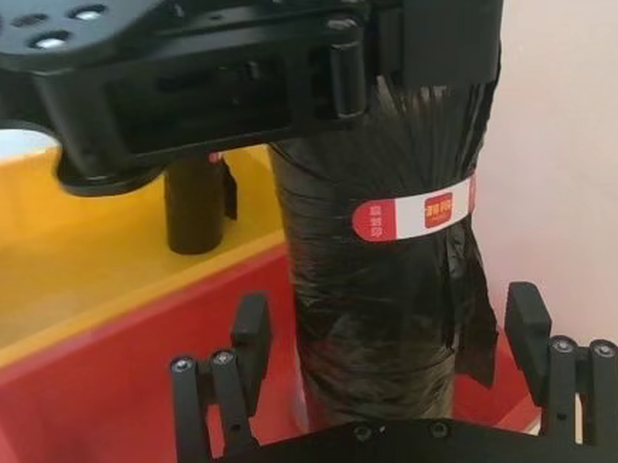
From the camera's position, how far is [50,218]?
43.7 cm

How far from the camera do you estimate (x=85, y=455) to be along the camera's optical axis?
0.316 metres

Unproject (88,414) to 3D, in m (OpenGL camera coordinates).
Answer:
(-0.117, -0.097, -0.317)

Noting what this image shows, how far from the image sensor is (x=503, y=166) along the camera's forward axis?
327 millimetres

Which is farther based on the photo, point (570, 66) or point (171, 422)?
point (171, 422)

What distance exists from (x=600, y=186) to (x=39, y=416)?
1.012 feet

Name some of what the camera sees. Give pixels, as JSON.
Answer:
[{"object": "garbage bag", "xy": [380, 169]}]

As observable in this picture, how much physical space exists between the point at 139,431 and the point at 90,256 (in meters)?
0.155

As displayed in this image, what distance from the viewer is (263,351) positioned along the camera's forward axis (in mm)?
160

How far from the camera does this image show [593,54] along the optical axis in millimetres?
256

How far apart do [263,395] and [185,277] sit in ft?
0.286

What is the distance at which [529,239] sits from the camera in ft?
1.085

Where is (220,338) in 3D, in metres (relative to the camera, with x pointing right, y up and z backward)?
(-0.053, -0.065, -0.351)

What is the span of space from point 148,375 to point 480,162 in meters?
0.233

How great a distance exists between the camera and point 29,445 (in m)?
0.300

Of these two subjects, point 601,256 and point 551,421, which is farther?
point 601,256

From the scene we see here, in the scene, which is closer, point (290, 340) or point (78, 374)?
point (78, 374)

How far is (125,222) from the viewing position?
1.514 ft
